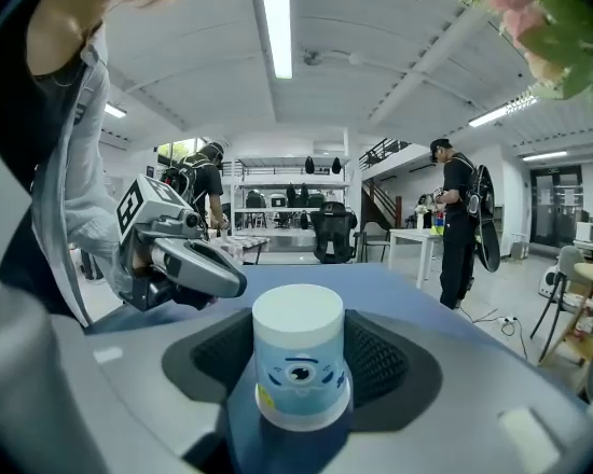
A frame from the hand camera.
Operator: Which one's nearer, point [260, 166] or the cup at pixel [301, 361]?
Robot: the cup at pixel [301, 361]
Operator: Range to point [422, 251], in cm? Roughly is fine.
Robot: 138 centimetres
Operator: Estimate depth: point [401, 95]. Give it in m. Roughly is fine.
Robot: 1.64 metres
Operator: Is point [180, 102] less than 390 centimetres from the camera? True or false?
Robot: true
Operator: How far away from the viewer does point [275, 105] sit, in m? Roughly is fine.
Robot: 2.39 metres
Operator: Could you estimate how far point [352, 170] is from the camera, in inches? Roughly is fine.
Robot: 108 inches
